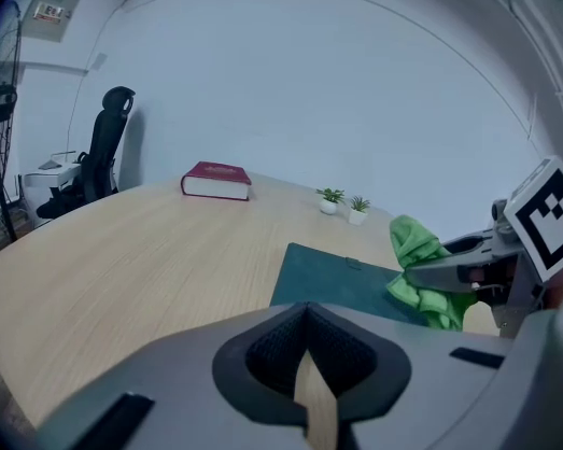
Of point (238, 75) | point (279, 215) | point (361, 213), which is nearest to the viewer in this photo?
point (279, 215)

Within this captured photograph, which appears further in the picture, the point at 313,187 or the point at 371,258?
the point at 313,187

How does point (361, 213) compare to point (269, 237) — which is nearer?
point (269, 237)

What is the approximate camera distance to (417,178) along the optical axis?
0.80m

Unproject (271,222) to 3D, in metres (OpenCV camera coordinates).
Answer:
(-0.021, -0.006, 0.359)

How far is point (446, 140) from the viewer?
2.190 feet

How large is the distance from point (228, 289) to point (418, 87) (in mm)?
1327

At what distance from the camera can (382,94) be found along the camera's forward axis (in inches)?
26.25

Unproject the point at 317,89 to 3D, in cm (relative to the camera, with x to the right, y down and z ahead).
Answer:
(17.5, -75.4, 73.1)

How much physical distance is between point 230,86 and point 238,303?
1.13m

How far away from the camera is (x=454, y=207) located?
0.80 m

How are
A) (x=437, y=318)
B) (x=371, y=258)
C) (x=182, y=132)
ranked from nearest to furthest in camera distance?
(x=437, y=318), (x=371, y=258), (x=182, y=132)

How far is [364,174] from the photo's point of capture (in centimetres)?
86.0

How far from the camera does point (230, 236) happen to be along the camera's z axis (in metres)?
0.27

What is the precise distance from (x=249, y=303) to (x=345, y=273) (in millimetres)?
130

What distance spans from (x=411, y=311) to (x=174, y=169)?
1363 mm

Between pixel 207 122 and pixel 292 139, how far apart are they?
55.2 cm

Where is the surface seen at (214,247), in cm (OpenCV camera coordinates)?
(-9.9, 3.3, 23.7)

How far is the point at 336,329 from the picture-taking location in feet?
0.24

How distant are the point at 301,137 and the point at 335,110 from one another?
24.6 centimetres

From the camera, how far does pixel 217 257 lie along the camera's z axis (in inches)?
8.58

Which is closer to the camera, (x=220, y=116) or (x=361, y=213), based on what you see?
(x=361, y=213)

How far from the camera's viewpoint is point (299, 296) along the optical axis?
0.17 meters
